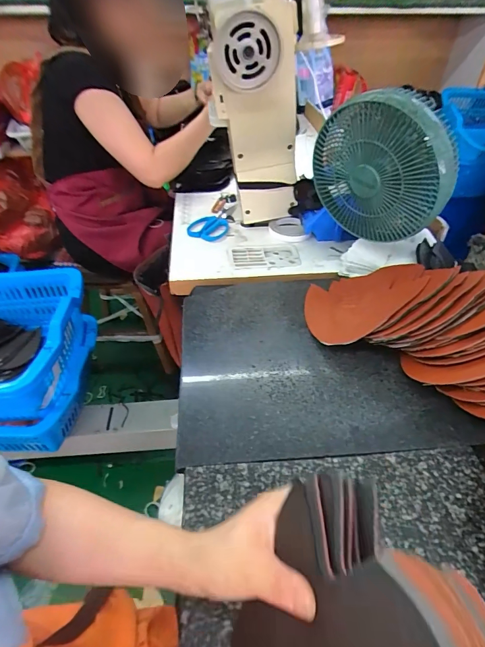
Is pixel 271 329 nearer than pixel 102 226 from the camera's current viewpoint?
Yes

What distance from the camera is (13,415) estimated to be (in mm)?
858

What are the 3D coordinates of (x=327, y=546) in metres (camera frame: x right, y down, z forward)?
(0.053, 0.139, 0.232)

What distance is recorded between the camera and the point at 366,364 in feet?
1.82

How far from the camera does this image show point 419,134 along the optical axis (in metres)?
0.52

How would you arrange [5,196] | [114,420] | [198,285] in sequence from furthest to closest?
1. [5,196]
2. [114,420]
3. [198,285]

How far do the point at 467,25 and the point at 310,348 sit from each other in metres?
2.26

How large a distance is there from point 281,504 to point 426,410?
0.31 meters

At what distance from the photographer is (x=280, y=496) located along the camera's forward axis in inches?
10.94

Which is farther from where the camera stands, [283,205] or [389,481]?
[283,205]

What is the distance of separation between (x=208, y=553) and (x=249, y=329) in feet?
1.24

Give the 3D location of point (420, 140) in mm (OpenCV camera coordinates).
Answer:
(249, -257, 522)

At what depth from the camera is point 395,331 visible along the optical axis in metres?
0.52

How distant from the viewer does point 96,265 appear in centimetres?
113.3

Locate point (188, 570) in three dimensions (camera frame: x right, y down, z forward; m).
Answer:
(-0.039, 0.181, 0.273)

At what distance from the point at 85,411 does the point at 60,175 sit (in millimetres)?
667

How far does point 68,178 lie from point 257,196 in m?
0.56

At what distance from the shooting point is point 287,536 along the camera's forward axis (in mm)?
256

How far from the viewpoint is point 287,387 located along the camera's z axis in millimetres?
522

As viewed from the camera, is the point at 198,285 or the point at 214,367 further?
the point at 198,285

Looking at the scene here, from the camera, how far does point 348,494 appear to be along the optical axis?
0.25 m

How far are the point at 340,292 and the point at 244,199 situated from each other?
338 mm

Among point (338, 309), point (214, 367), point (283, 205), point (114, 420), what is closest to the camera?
point (214, 367)
